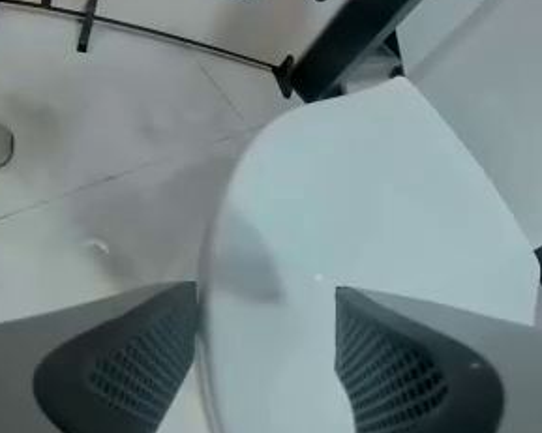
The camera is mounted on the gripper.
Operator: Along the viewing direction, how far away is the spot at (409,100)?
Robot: 316 millimetres
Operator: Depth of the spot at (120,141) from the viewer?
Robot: 558 millimetres
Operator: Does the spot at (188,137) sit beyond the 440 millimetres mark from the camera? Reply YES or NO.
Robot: YES
